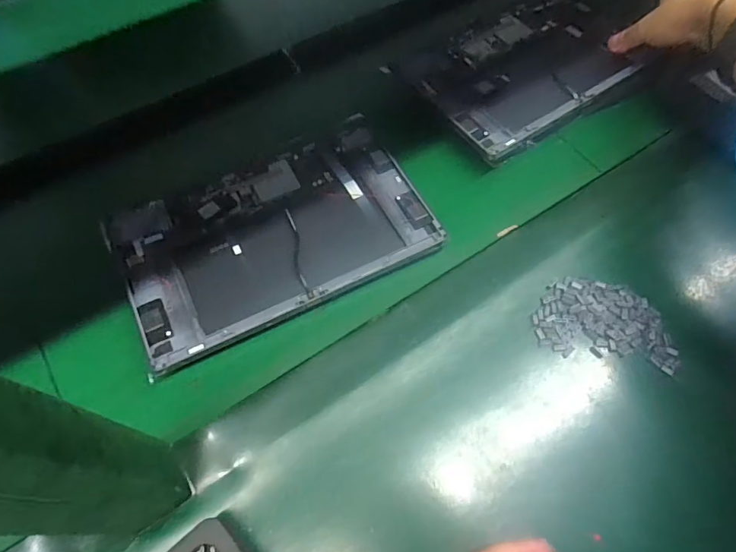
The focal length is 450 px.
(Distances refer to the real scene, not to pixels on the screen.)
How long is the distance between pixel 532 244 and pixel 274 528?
0.301 m

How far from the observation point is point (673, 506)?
0.291m

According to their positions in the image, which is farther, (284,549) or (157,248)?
(157,248)

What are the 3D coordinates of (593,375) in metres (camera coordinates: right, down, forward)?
(0.174, 0.077, 0.328)

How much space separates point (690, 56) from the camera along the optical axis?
43.9 cm

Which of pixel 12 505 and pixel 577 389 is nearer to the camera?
pixel 12 505

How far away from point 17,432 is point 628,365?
0.368m

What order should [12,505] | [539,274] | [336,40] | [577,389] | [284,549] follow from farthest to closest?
[336,40] → [539,274] → [577,389] → [284,549] → [12,505]

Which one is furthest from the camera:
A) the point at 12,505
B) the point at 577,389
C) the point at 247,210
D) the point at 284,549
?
the point at 247,210

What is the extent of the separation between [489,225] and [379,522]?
264 mm

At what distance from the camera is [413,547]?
0.280 m

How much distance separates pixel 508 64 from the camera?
485 millimetres

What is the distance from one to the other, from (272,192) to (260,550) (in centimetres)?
28.9

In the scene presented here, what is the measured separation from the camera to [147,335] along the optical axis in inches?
14.04

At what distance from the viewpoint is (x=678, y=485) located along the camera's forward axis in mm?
297

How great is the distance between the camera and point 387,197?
41.7 cm

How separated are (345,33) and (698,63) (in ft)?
1.191

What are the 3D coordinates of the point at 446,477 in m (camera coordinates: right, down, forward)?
(0.055, 0.140, 0.298)

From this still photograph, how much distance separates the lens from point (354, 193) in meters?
0.423

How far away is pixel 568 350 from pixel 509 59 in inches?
12.82

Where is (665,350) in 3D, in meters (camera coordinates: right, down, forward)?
(0.235, 0.059, 0.333)

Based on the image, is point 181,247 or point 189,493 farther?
point 181,247

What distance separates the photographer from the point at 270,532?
0.935 feet
